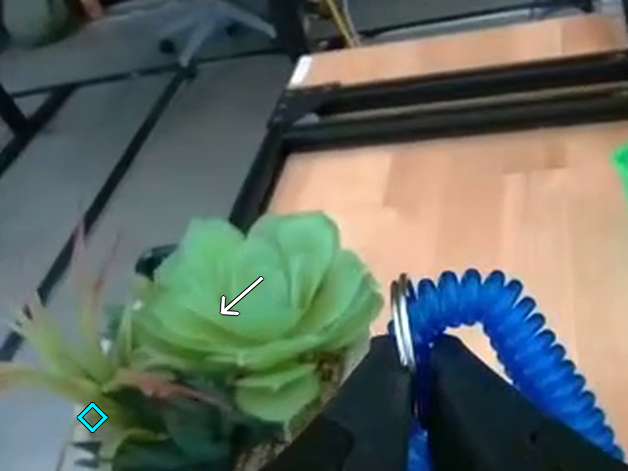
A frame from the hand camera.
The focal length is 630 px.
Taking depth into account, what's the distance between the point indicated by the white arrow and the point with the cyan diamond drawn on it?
0.060 m.

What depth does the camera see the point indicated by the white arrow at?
0.237 m.

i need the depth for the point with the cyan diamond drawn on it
0.233 m.

